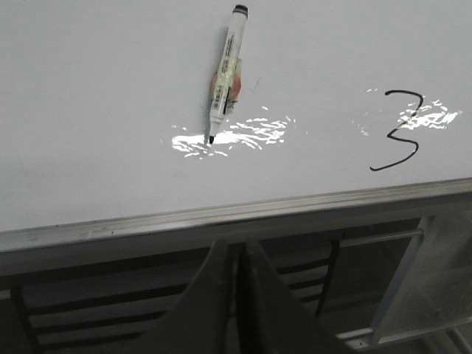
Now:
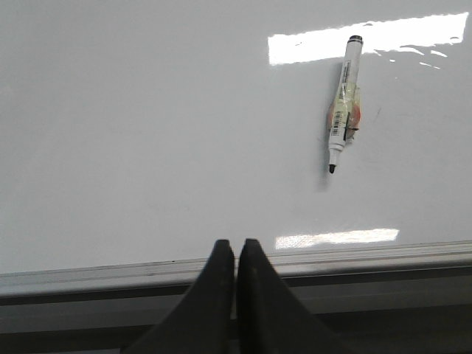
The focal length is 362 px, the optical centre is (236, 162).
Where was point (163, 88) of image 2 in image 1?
[31, 38]
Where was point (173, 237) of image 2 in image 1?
[56, 203]
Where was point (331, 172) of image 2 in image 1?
[210, 142]
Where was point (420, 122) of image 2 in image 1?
[291, 93]
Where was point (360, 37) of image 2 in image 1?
[245, 8]
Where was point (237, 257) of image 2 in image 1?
[120, 225]
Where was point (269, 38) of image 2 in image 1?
out of view
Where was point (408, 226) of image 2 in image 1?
[270, 185]
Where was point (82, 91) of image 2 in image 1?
out of view
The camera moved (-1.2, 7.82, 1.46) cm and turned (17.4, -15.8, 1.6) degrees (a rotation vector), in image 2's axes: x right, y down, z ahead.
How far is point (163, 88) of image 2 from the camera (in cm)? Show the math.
In image 1: (31, 38)
Lens distortion: small
Without the rotation = (31, 38) rotated by (-17.4, 15.8, -1.6) degrees = (153, 163)
Disparity in y = 163 - 88 = 75 px
Pixels from centre = 163 - 162 = 1 px
Depth = (focal length · move down - pixels from centre · move ahead) / disparity = (362 · 7.82 - 1 · 1.46) / 75 = (2830.84 - 1.46) / 75 = 2829.38 / 75 = 37.7 cm
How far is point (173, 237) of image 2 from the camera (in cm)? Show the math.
In image 1: (56, 203)
Lens distortion: small
Without the rotation = (56, 203) rotated by (-17.4, 15.8, -1.6) degrees = (162, 317)
Disparity in y = 317 - 237 = 80 px
Pixels from centre = 317 - 162 = 155 px
Depth = (focal length · move down - pixels from centre · move ahead) / disparity = (362 · 7.82 - 155 · 1.46) / 80 = (2830.84 - 226.3) / 80 = 2604.54 / 80 = 32.6 cm
